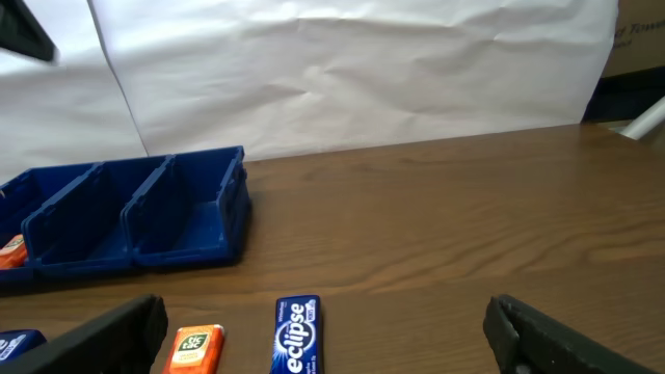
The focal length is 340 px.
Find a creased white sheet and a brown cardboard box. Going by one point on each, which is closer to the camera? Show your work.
Creased white sheet: at (363, 72), depth ≈ 55.7 cm
Brown cardboard box: at (635, 42), depth ≈ 61.5 cm
Comparison: 55.7 < 61.5
Answer: creased white sheet
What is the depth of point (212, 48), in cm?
51.8
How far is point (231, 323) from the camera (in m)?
0.309
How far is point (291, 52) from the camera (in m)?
0.532
